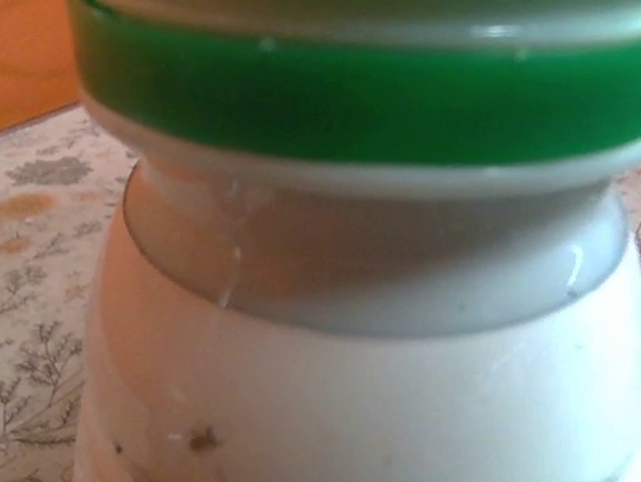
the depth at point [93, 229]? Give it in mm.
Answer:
About 402 millimetres.
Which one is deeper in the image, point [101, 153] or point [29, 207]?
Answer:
Point [101, 153].
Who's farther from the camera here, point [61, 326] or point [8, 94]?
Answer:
Point [8, 94].
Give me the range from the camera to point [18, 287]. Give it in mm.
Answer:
About 345 millimetres.
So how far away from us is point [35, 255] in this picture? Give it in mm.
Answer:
About 374 millimetres.
